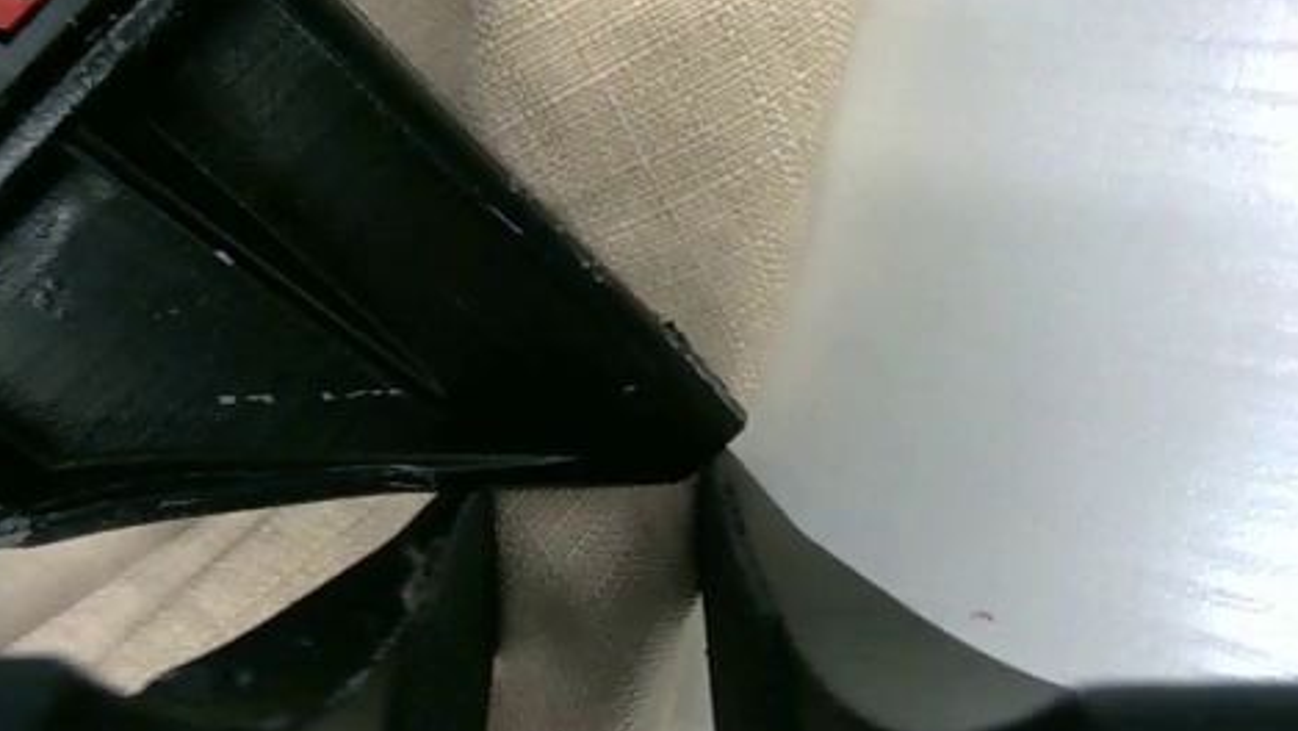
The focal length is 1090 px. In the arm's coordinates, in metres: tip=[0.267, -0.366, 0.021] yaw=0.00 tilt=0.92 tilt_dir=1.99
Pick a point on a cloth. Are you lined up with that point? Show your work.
Cloth: at (640, 42)
Where the gripper would land if it went straight down: (627, 460)
Gap right in the picture ≈ 0.014 m
Gap up in the picture ≈ 0.054 m
Picture right, in the arm's axes = (cos(yaw), sin(yaw)) = (cos(0.00), sin(0.00)) = (1.000, 0.000)
Picture up, in the arm's axes = (-sin(yaw), cos(yaw)) = (0.000, 1.000)
Move = gap right * picture right + gap up * picture up = 0.014 * (1.000, 0.000) + 0.054 * (0.000, 1.000) = (0.014, 0.054) m
Goal = tip + move = (0.267, -0.366) + (0.014, 0.054) = (0.281, -0.312) m
Distance to move = sqrt(0.014^2 + 0.054^2) = 0.056 m
Lined up (within 0.02 m)? 0.056 >= 0.02, so no
